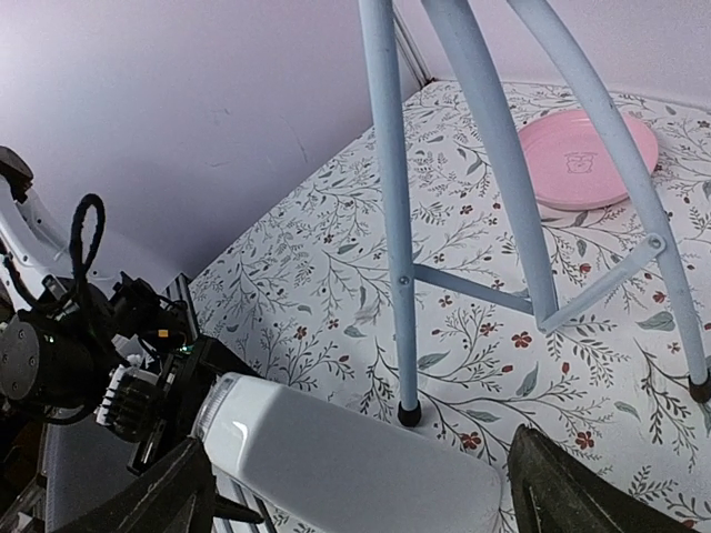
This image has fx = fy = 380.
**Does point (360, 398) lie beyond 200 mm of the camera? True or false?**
true

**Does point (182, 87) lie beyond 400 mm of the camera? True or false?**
true

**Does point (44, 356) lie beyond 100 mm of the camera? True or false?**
true

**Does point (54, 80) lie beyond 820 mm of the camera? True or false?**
false

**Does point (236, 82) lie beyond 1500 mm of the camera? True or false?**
false

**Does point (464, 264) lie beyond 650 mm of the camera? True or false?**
false

